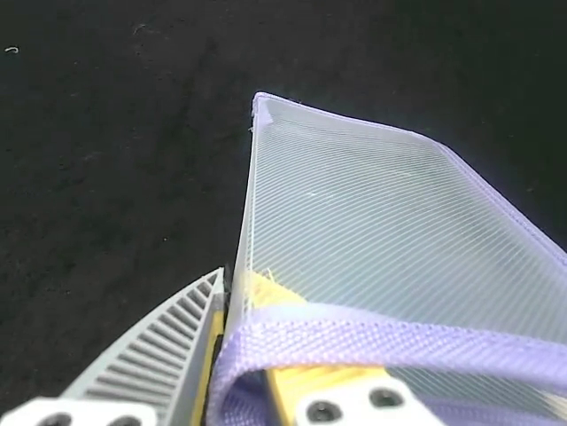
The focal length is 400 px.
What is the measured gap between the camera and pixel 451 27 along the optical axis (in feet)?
0.948

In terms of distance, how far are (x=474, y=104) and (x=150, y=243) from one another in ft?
0.779

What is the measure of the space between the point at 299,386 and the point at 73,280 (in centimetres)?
20.3

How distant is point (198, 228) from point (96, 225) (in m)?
0.062

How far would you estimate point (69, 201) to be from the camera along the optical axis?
0.816ft

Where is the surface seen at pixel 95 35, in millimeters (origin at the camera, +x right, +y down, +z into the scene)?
(-117, -113, 266)

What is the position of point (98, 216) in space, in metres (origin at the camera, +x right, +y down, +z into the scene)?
(-0.107, 0.006, 0.249)

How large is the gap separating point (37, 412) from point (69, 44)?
0.846 feet

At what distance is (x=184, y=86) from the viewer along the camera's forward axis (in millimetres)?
266

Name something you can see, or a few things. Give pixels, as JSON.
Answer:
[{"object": "pouch", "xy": [372, 231]}]

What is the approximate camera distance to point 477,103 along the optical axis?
0.282 m

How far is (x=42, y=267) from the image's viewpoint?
0.241m

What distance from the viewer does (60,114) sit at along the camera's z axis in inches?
10.10

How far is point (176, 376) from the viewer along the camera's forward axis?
0.085 meters

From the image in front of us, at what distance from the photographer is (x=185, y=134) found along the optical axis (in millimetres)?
261
